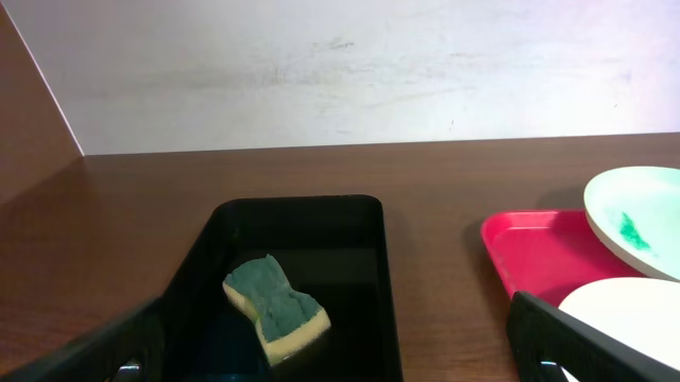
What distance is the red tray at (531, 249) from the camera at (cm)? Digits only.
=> 35.5
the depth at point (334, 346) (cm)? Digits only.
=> 27.4
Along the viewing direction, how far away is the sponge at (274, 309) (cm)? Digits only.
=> 27.4
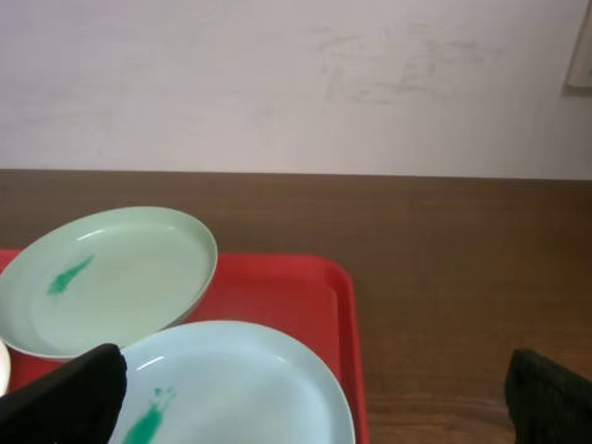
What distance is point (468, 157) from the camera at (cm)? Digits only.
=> 60.5
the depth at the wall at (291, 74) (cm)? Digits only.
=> 56.3
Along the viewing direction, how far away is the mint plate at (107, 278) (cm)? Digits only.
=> 38.8
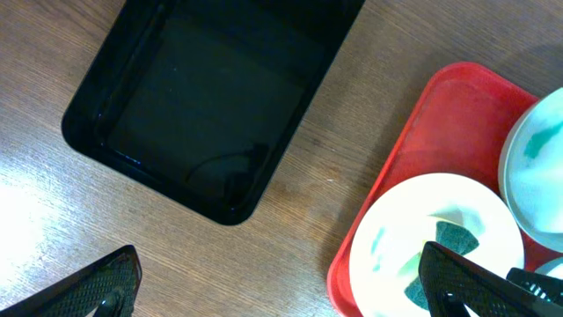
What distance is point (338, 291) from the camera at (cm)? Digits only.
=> 30.2
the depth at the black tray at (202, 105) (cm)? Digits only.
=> 29.4
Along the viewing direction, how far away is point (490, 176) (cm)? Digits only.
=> 31.9
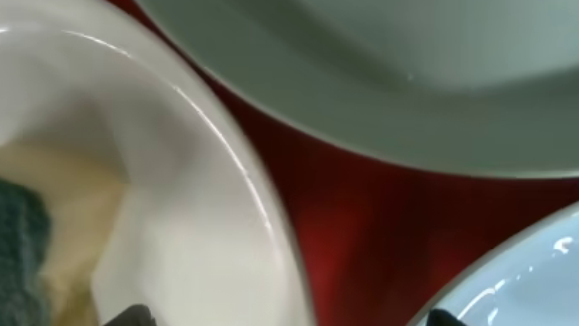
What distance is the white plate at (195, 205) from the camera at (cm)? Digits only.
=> 13.3
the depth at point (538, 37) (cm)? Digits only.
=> 10.0
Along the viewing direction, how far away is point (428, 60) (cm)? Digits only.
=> 10.7
